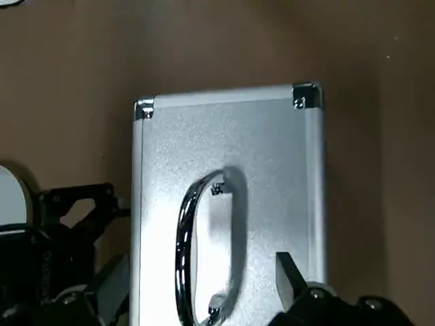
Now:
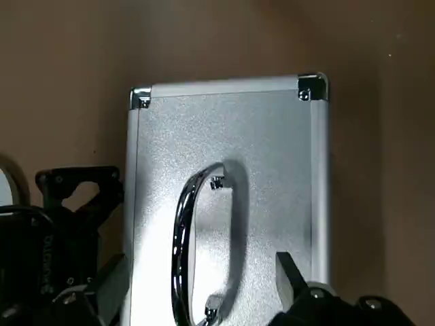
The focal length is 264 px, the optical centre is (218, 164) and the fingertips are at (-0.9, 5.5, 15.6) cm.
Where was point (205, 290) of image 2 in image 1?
[208, 291]
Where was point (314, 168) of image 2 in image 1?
[309, 173]
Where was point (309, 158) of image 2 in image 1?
[305, 164]
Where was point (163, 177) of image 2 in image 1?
[167, 184]
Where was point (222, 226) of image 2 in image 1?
[223, 230]
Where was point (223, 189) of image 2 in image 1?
[223, 195]
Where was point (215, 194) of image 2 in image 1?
[215, 199]
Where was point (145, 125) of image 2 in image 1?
[149, 135]
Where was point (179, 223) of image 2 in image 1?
[181, 228]
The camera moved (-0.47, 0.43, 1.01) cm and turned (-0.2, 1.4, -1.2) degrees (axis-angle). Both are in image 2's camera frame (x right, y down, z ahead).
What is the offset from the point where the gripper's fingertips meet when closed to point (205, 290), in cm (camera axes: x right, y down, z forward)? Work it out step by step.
Match in image 1: (208, 291)
Lens distortion: small
With the camera's turn undone = (208, 291) rotated by (0.2, -1.4, 1.2) degrees = (199, 290)
Shift in x = 199 − 205 = -6 px, too small to triangulate
Depth ≈ 18.8 cm
Right of the camera = (x − centre x) × depth ÷ focal length = (205 − 218) × 18.8 ÷ 264 = -0.9 cm
Down from the camera = (y − centre y) × depth ÷ focal length = (290 − 164) × 18.8 ÷ 264 = 9.0 cm
From the fingertips = (right, down, depth) − fingertips = (-0.9, 9.0, 18.8) − (-0.9, 5.5, 15.6) = (0.0, 3.5, 3.2) cm
Between the fingers? no
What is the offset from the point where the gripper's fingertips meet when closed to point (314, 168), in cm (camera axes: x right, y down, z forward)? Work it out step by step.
Match in image 1: (309, 173)
Lens distortion: small
With the camera's turn undone = (309, 173) rotated by (0.2, -1.4, 1.2) degrees = (302, 174)
Shift in x = 302 − 314 = -12 px
Pixels from centre = 302 − 218 = 84 px
Depth = (focal length × move right − pixels from centre × move ahead) ÷ shift = (264 × (-0.47) − 84 × 1.01) ÷ (-12) = (-124.08 − 84.84) ÷ (-12) = -208.92 ÷ (-12) = 17.4 cm
Right of the camera = (x − centre x) × depth ÷ focal length = (314 − 218) × 17.4 ÷ 264 = 6.3 cm
Down from the camera = (y − centre y) × depth ÷ focal length = (168 − 164) × 17.4 ÷ 264 = 0.3 cm
From the fingertips = (right, down, depth) − fingertips = (6.3, 0.3, 17.4) − (-0.9, 5.5, 15.6) = (7.2, -5.2, 1.8) cm
Between the fingers? no
